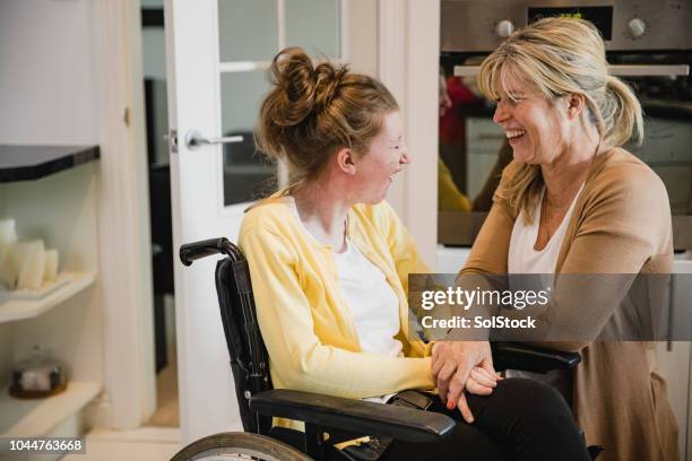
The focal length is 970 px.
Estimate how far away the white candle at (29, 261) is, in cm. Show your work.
Edges: (29, 240), (29, 289)
Real span ≈ 11.3 cm
Apparent span = 289 − 240 = 49 px
Depth = focal length × real span ÷ apparent span = 970 × 11.3 ÷ 49 = 223.7 cm
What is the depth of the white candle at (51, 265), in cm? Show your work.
Edges: (52, 248), (50, 281)
Real span ≈ 7.9 cm
Apparent span = √((52 − 50)² + (281 − 248)²) = 33 px
Depth = focal length × real span ÷ apparent span = 970 × 7.9 ÷ 33 = 232.2 cm
